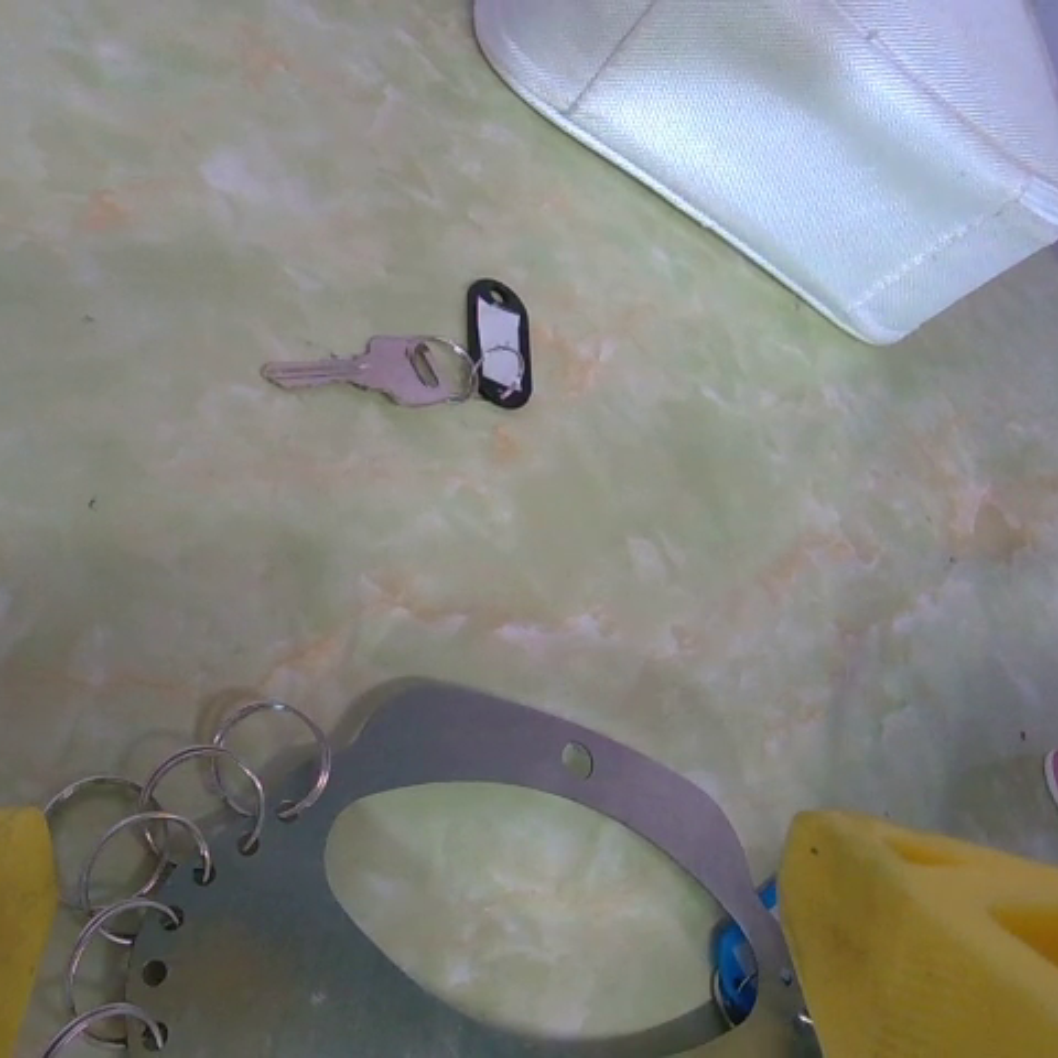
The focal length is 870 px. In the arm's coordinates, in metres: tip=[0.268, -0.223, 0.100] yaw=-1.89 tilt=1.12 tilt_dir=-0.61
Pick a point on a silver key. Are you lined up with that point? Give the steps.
Silver key: pixel (397, 369)
Where the gripper would land if lowered straight down: (185, 890)
Offset right in the image ≈ 0.039 m
Offset up in the image ≈ 0.137 m
Image right, in the arm's axes = (cos(yaw), sin(yaw)) = (cos(-1.89), sin(-1.89)) = (-0.314, -0.949)
Image up, in the arm's axes = (-sin(yaw), cos(yaw)) = (0.949, -0.314)
Move = offset right × image right + offset up × image up = 0.039 × (-0.314, -0.949) + 0.137 × (0.949, -0.314) = (0.118, -0.080) m
Target = tip + move = (0.268, -0.223) + (0.118, -0.080) = (0.386, -0.303) m
Length of the move = √(0.118² + (-0.080)²) = 0.143 m
Lined up (within 0.02 m)? 0.143 ≥ 0.02, so no
